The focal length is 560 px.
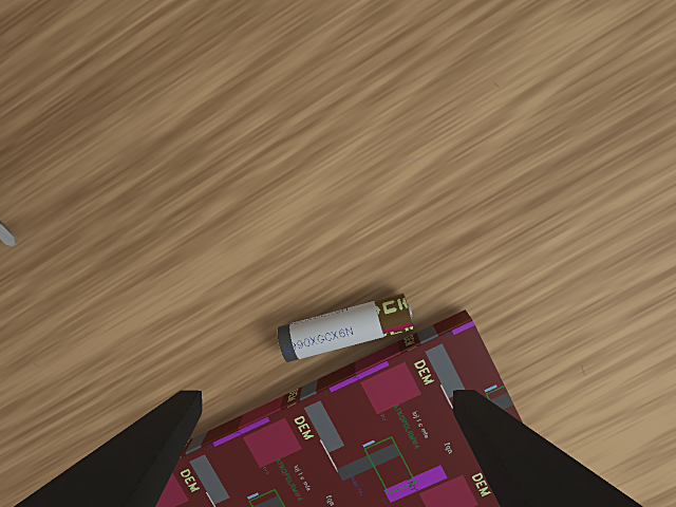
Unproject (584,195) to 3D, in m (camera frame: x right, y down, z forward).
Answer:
(0.119, -0.028, 0.271)

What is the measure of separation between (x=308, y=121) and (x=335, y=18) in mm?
49

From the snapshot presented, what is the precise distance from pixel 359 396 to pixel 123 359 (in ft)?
0.413

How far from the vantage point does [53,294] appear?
28.6 centimetres

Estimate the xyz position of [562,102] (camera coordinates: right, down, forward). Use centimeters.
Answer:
(10.6, -7.1, 26.4)

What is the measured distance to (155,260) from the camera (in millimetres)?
282

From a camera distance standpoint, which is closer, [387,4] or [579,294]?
[387,4]

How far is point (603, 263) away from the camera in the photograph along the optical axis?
10.86 inches

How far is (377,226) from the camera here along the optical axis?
0.276 metres

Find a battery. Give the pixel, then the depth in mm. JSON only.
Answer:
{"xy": [344, 327], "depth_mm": 266}

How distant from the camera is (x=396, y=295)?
0.272m

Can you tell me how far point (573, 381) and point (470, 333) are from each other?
6.6cm

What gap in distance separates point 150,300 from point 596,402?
0.773 ft

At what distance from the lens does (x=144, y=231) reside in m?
0.279

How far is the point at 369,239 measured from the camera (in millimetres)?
277

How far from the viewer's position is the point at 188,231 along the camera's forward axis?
0.914 feet

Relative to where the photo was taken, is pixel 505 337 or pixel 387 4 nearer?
pixel 387 4

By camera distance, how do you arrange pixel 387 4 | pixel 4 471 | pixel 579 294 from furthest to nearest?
1. pixel 4 471
2. pixel 579 294
3. pixel 387 4
